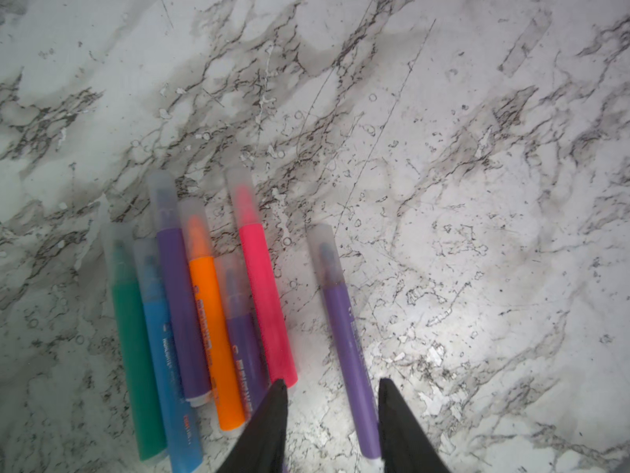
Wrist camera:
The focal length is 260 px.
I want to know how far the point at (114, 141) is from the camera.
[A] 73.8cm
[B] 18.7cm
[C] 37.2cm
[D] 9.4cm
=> [B]
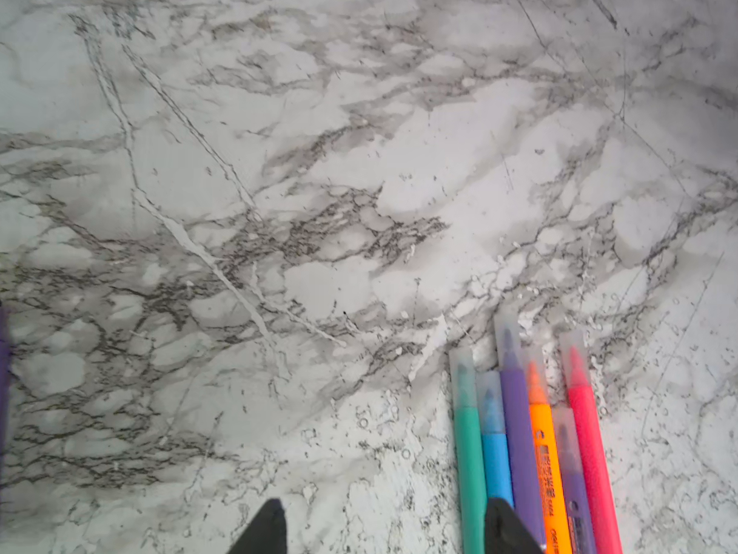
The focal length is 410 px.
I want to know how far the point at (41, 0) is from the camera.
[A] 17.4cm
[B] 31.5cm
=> [B]
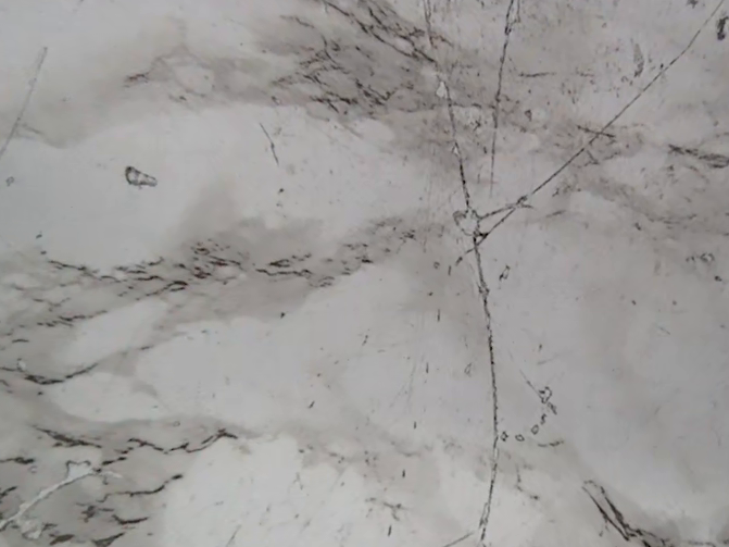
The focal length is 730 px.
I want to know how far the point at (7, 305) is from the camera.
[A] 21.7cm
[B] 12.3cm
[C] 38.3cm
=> [A]
